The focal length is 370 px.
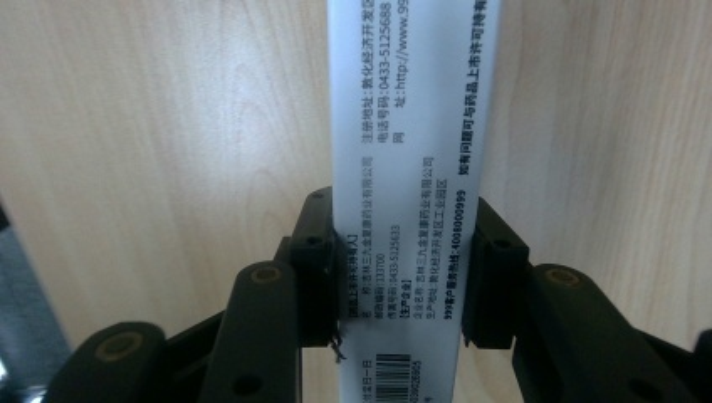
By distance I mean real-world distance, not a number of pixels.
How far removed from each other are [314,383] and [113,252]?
133 millimetres

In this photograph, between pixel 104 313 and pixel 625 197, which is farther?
pixel 104 313

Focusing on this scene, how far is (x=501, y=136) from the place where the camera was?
0.160 metres

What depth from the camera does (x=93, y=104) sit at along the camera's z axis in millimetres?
156

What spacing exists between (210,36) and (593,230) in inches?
7.69

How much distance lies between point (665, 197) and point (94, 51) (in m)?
0.261

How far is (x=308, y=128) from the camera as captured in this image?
15.9 centimetres

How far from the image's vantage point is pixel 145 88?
153mm

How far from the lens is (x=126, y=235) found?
0.590 feet

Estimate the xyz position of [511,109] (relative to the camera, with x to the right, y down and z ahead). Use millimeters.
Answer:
(67, -39, 156)

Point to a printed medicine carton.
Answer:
(412,168)

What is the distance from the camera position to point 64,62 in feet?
0.490

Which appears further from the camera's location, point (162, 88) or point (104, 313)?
point (104, 313)

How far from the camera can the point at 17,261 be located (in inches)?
7.29

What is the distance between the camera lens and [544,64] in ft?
0.488

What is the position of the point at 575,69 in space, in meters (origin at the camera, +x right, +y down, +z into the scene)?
(0.091, -0.054, 0.150)

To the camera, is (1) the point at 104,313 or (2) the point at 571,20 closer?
(2) the point at 571,20

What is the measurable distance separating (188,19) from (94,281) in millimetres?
142
